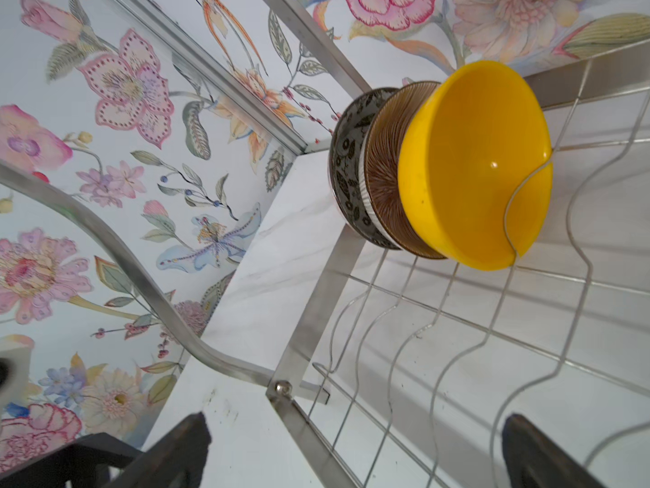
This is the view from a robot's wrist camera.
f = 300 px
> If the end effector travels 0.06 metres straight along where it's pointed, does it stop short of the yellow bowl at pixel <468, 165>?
Yes
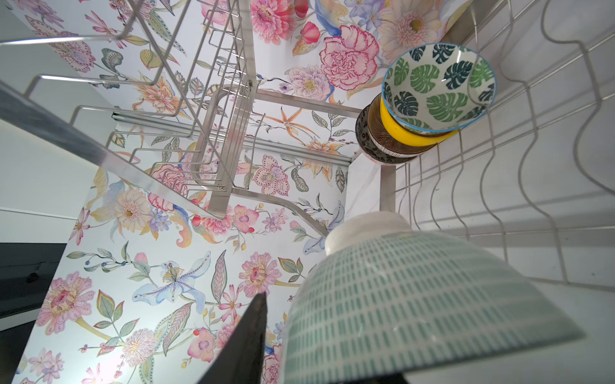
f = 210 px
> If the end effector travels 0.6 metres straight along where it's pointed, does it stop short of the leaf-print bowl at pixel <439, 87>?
No
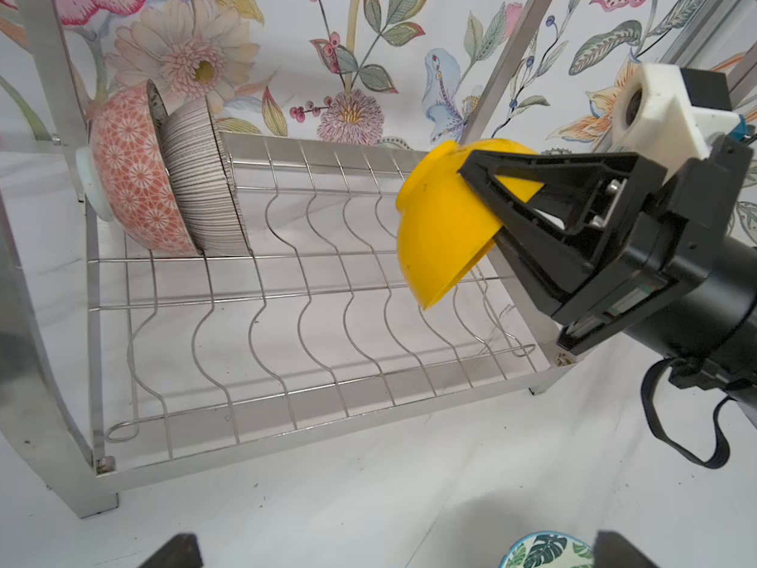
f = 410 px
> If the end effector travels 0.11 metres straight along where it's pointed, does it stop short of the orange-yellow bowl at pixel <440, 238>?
Yes
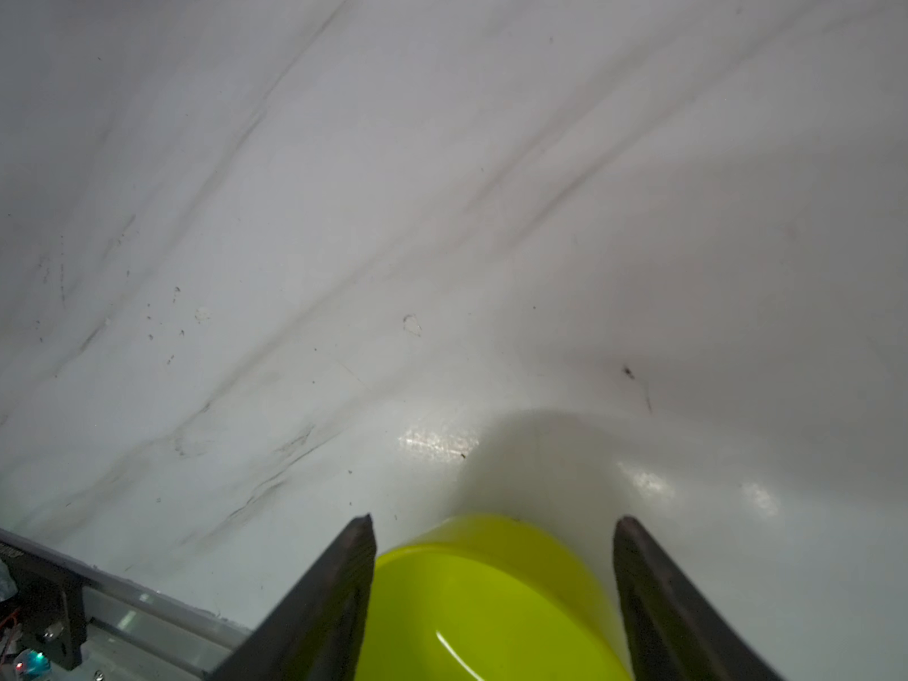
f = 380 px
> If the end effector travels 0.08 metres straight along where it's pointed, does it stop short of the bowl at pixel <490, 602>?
No
